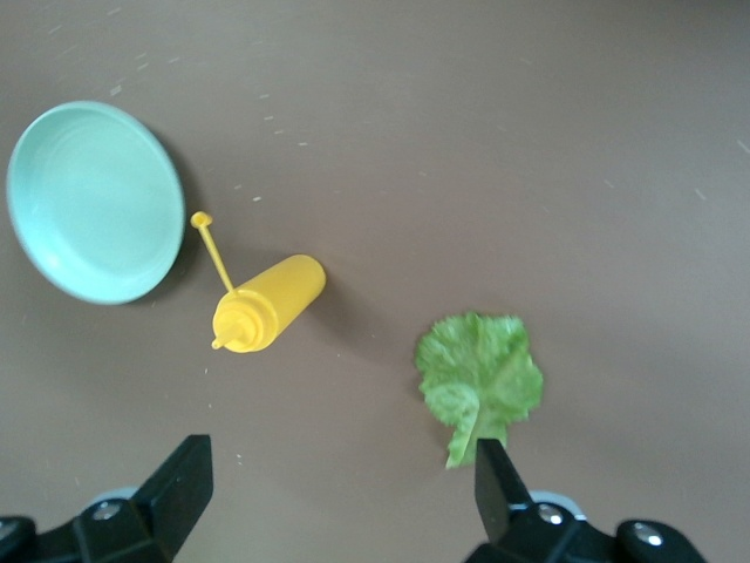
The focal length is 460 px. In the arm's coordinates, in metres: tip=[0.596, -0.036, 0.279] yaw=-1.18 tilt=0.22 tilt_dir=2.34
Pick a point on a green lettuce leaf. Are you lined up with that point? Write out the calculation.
Green lettuce leaf: at (483, 381)
Where the gripper would land: (423, 287)
Gap right in the picture ≈ 0.059 m
Gap up in the picture ≈ -0.089 m
Picture right, in the arm's axes = (cos(yaw), sin(yaw)) = (cos(-1.18), sin(-1.18)) = (0.381, -0.925)
Picture up, in the arm's axes = (-sin(yaw), cos(yaw)) = (0.925, 0.381)
Move = gap right × picture right + gap up × picture up = 0.059 × (0.381, -0.925) + (-0.089) × (0.925, 0.381) = (-0.060, -0.088) m
Target = tip + move = (0.596, -0.036) + (-0.060, -0.088) = (0.536, -0.124) m
Length of the move = √((-0.060)² + (-0.088)²) = 0.107 m
Lined up (within 0.02 m)? 0.107 ≥ 0.02, so no
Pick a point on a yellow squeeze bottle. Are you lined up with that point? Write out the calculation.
Yellow squeeze bottle: at (253, 313)
Where the gripper would land: (423, 287)
Gap right in the picture ≈ -0.101 m
Gap up in the picture ≈ 0.011 m (as if seen from straight overhead; perspective puts the point's pixel below the landing spot)
Picture right, in the arm's axes = (cos(yaw), sin(yaw)) = (cos(-1.18), sin(-1.18)) = (0.381, -0.925)
Picture up, in the arm's axes = (-sin(yaw), cos(yaw)) = (0.925, 0.381)
Move = gap right × picture right + gap up × picture up = -0.101 × (0.381, -0.925) + 0.011 × (0.925, 0.381) = (-0.028, 0.098) m
Target = tip + move = (0.596, -0.036) + (-0.028, 0.098) = (0.568, 0.062) m
Length of the move = √((-0.028)² + 0.098²) = 0.102 m
Lined up (within 0.02 m)? 0.102 ≥ 0.02, so no
